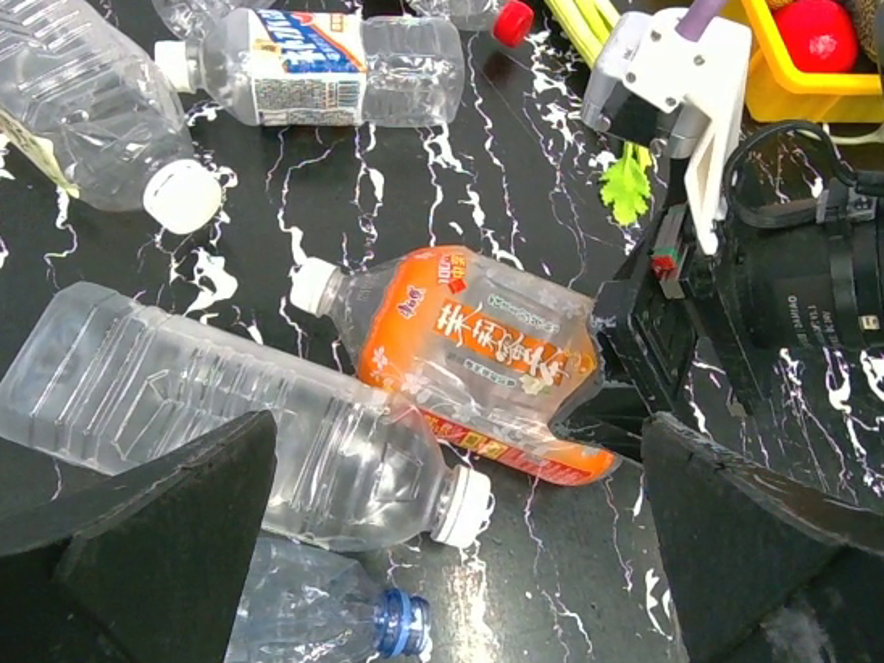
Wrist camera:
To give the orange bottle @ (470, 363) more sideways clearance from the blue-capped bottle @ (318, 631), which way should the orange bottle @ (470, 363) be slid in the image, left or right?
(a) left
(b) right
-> (b) right
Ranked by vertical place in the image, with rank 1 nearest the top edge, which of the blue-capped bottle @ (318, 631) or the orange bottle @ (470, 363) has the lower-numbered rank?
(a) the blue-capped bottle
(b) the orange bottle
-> (b) the orange bottle
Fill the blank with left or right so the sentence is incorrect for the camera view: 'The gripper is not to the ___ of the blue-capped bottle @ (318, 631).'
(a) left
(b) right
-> (b) right
